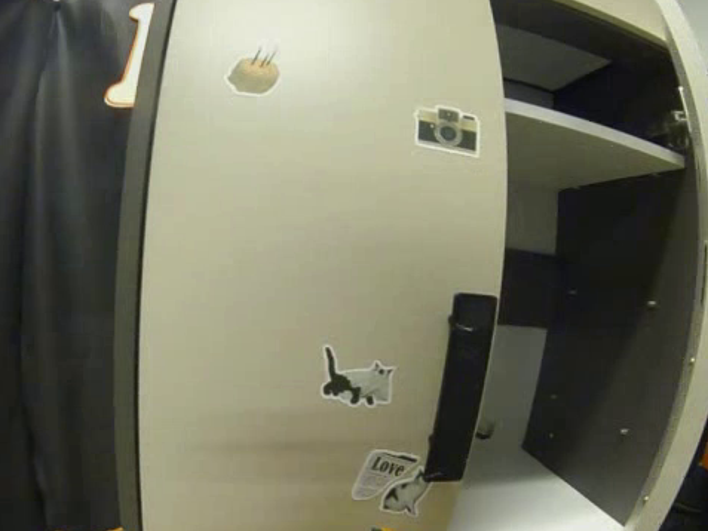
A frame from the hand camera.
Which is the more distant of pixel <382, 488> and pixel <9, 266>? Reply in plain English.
Between pixel <9, 266> and pixel <382, 488>, the one that lies farther from the camera is pixel <9, 266>.

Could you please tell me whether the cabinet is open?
Yes, the cabinet is open.

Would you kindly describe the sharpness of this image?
The image is somewhat soft, with fine details slightly blurred.

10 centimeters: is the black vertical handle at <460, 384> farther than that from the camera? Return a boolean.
true

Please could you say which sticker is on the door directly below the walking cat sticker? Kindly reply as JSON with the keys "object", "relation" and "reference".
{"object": "sticker with the word Love and a cat", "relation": "below", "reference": "walking cat sticker"}

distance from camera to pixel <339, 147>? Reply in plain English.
From the viewpoint of this photo, pixel <339, 147> is 31.4 centimeters away.

